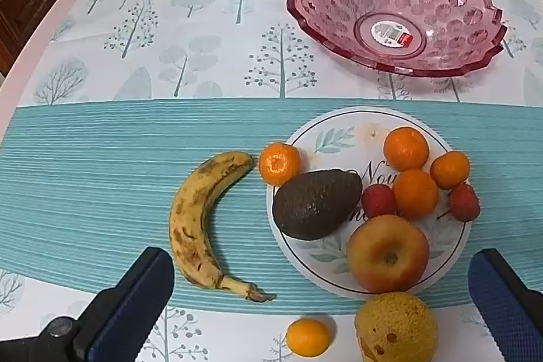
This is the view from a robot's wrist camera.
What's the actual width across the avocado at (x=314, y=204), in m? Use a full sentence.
To grasp the avocado at (x=314, y=204), the gripper must open about 0.075 m.
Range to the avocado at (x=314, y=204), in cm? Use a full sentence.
From where the picture was taken, the avocado at (x=314, y=204) is about 28.7 cm away.
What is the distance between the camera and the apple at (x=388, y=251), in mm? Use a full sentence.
Looking through the camera, the apple at (x=388, y=251) is about 265 mm away.
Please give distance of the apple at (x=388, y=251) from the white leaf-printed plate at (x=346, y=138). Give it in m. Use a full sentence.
Going straight from the apple at (x=388, y=251) to the white leaf-printed plate at (x=346, y=138) covers 0.146 m.
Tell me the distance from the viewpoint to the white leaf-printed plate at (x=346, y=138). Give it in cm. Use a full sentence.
The white leaf-printed plate at (x=346, y=138) appears at a camera distance of 37.7 cm.
